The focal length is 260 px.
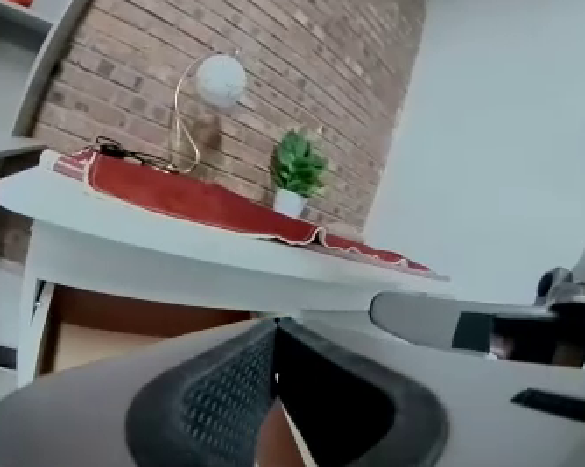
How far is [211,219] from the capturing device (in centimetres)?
31.4

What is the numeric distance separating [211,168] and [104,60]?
46.1cm

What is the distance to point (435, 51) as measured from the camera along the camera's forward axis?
1.222 meters

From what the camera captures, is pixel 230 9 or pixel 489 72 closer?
pixel 230 9

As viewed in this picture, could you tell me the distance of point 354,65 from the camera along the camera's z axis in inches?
41.08

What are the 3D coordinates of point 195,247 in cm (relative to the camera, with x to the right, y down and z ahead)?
(-8.4, 1.4, 22.3)

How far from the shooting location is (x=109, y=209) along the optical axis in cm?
19.8

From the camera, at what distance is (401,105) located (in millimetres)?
1334

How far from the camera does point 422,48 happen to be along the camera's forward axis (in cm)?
128.3

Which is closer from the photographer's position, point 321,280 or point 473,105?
point 321,280

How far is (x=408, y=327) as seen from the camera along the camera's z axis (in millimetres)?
151

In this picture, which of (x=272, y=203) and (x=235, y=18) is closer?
(x=235, y=18)

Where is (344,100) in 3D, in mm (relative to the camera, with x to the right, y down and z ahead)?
(237, -584, 1069)

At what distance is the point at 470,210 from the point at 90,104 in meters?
1.414

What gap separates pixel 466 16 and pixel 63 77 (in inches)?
76.96

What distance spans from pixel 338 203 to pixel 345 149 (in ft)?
0.843

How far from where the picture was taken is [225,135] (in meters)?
0.808
